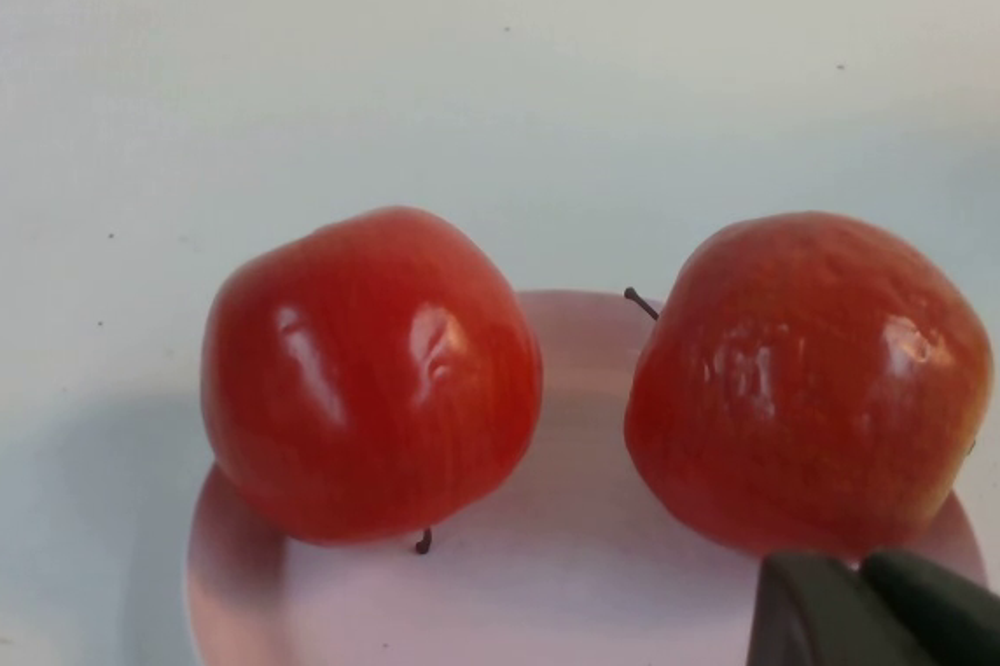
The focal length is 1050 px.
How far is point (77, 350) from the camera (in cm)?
33.5
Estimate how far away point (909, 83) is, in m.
0.437
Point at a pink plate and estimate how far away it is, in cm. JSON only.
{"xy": [549, 663], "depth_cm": 24.6}
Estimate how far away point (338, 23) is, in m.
0.500
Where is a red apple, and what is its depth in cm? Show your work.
Location: (810, 399)
Edges: (738, 546), (884, 231)
Size in pixels = √((884 − 738)² + (546 − 231)²) = 347 px
Real size ≈ 6.9 cm
Depth = focal length × real size / size in pixels = 1050 × 6.9 / 347 = 20.9 cm
